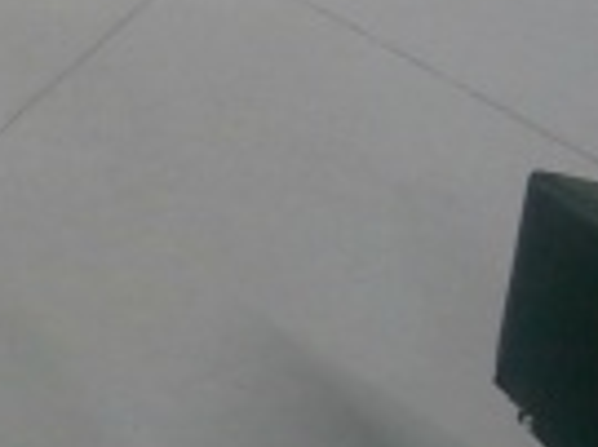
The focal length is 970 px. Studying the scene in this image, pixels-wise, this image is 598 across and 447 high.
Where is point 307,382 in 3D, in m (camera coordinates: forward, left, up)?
(0.126, 0.000, -0.020)

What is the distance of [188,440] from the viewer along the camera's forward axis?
11.7cm

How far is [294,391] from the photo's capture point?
12.4 cm

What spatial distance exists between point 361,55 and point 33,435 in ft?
0.26

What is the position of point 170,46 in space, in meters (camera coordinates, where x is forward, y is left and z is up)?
(0.151, 0.020, 0.028)

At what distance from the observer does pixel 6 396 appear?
0.11 meters

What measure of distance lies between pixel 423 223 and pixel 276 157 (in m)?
0.02

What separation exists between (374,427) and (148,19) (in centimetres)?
7.2

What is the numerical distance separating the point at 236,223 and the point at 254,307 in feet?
0.04

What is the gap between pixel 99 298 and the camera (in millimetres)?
124

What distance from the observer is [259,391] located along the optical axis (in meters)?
0.12

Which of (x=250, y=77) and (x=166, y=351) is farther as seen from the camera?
(x=250, y=77)

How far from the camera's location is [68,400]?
0.12 m

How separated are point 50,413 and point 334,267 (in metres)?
0.04

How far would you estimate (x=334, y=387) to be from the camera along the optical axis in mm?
126

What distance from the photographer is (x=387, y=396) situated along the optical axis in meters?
0.13

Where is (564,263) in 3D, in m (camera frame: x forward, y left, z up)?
(0.087, -0.021, -0.003)

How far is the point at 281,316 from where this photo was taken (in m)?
0.13

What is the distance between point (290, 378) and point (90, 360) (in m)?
0.03
